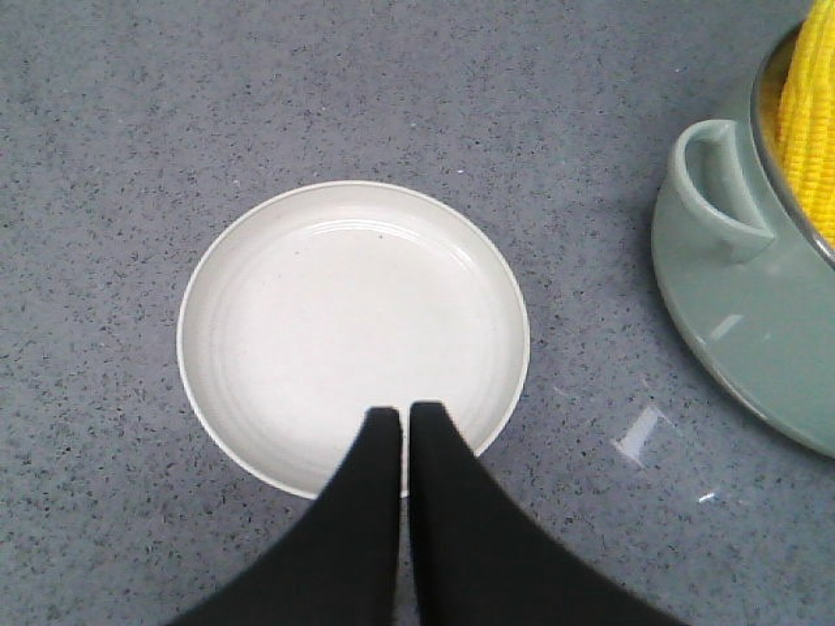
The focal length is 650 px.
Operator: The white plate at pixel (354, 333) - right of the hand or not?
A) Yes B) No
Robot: B
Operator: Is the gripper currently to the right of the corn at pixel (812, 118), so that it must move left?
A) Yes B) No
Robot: B
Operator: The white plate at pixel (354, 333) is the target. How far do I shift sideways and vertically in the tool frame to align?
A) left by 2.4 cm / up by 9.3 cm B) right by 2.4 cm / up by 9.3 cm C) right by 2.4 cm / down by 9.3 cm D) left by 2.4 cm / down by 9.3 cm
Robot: D
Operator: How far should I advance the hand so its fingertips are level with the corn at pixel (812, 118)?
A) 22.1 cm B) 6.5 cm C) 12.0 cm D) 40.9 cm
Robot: A
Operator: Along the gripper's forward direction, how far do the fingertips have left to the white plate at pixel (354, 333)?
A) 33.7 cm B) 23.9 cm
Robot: B
